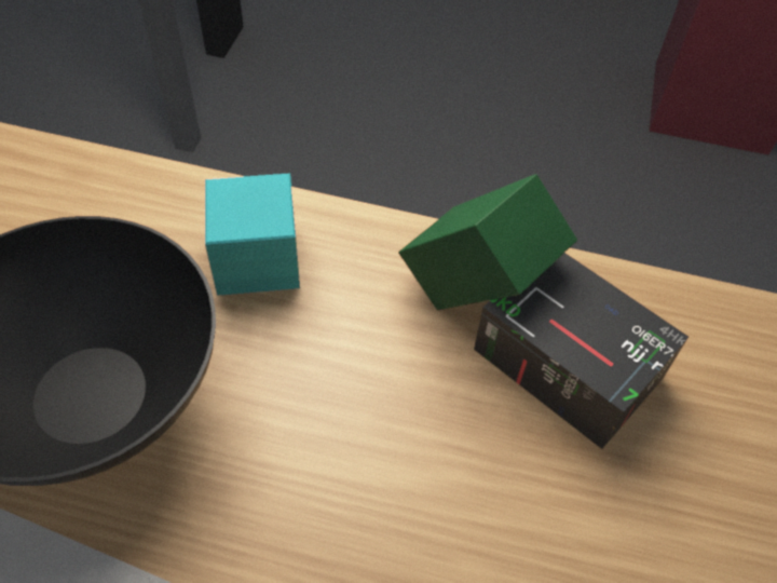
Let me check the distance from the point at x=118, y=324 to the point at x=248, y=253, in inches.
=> 2.9 inches
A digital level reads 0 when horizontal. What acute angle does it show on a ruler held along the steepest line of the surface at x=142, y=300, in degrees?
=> 47°
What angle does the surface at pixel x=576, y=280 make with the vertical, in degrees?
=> 90°
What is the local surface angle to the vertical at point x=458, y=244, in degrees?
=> 0°
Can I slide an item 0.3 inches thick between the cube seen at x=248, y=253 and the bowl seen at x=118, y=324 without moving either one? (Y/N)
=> Y
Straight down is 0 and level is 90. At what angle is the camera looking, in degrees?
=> 36°
